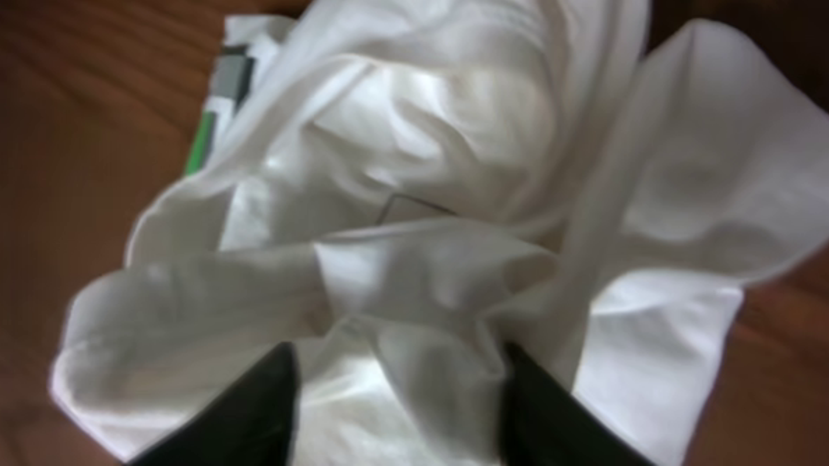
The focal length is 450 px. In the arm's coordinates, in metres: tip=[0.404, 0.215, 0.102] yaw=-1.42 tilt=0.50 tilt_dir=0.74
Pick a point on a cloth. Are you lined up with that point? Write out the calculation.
Cloth: pixel (482, 184)
Spot straight below the gripper: (473, 288)
Error right in the picture ≈ 0.008 m
Error up in the picture ≈ 0.044 m
Picture right, in the arm's axes = (cos(yaw), sin(yaw)) = (cos(-1.42), sin(-1.42)) = (0.150, -0.989)
Picture up, in the arm's axes = (-sin(yaw), cos(yaw)) = (0.989, 0.150)
Move = error right × picture right + error up × picture up = 0.008 × (0.150, -0.989) + 0.044 × (0.989, 0.150) = (0.045, -0.001) m
Target = tip + move = (0.404, 0.215) + (0.045, -0.001) = (0.449, 0.214) m
Distance to move = √(0.045² + (-0.001)²) = 0.045 m
Lined up (within 0.02 m)? 0.045 ≥ 0.02, so no
